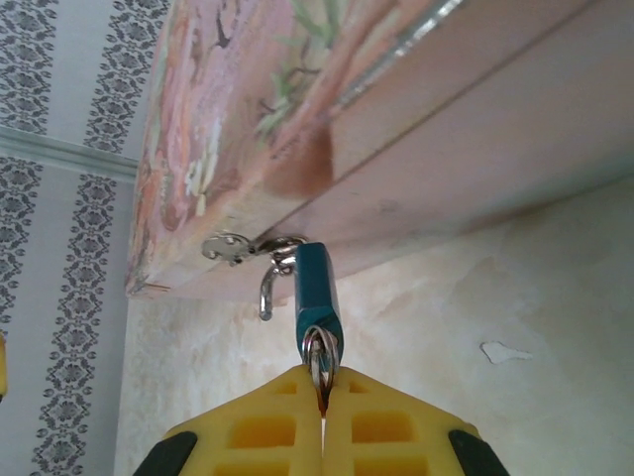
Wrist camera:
Of the point at (133,320) and the key @ (319,356), the one with the larger depth is the point at (133,320).
Checking the tin @ (467,129) against the counter @ (467,297), the farther from the camera turns out to be the counter.
The distance between the lens and the point at (414,106) is seven centimetres.
distance from the key @ (319,356) to the counter @ (467,297) is roughly seven centimetres
Going straight from the tin @ (467,129) to the point at (101,410) covers seventy-eight centimetres.
distance from the point at (136,321) to the point at (414,106) is roughly sixty-four centimetres
